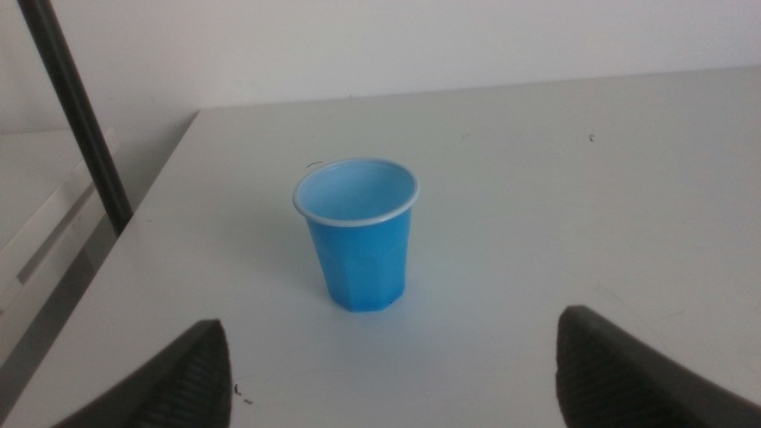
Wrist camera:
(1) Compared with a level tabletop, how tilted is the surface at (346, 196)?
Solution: ~86°
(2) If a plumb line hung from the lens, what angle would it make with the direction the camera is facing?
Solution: ~56°
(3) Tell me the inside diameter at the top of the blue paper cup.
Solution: ~0.065 metres
